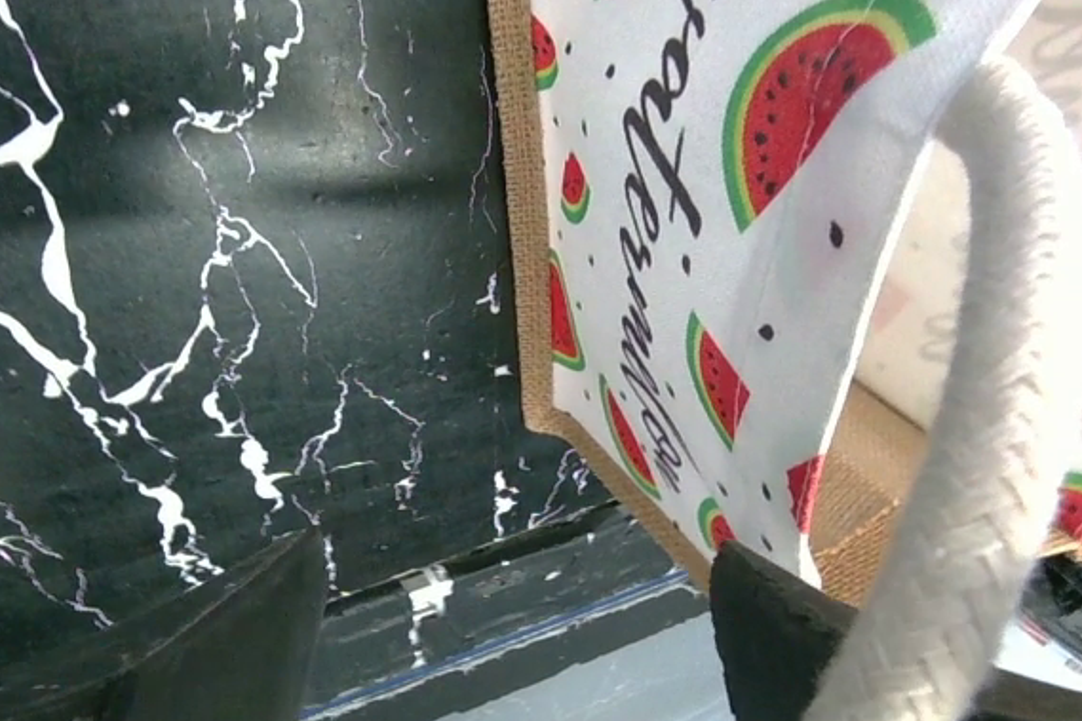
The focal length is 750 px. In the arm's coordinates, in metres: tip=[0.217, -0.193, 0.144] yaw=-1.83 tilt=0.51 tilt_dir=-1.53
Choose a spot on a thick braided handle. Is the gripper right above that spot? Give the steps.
Thick braided handle: at (984, 430)
Spot straight below the gripper: (329, 274)
Error right in the image: about 0.014 m
Error up in the image: about 0.072 m (measured in the arm's xy plane; from this camera angle, the point appears below the landing spot)
Image right, in the arm's axes = (cos(yaw), sin(yaw)) = (cos(-1.83), sin(-1.83)) = (-0.256, -0.967)
Image up, in the arm's axes = (-sin(yaw), cos(yaw)) = (0.967, -0.256)
Move = error right * image right + error up * image up = 0.014 * (-0.256, -0.967) + 0.072 * (0.967, -0.256) = (0.066, -0.032) m
Goal = tip + move = (0.217, -0.193) + (0.066, -0.032) = (0.283, -0.225) m
Distance to move = sqrt(0.066^2 + (-0.032)^2) = 0.073 m
Lined up (within 0.02 m)? 0.073 >= 0.02, so no
